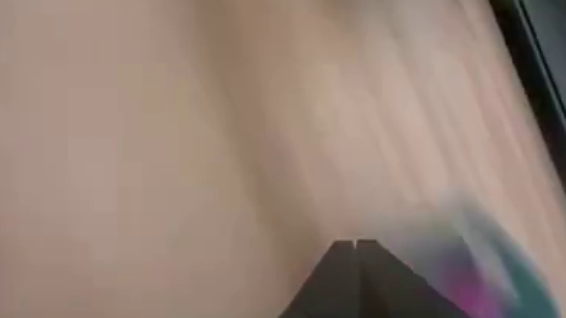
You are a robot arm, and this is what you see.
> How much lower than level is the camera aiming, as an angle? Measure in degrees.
53
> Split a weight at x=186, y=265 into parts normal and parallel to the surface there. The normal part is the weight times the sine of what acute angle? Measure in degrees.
90
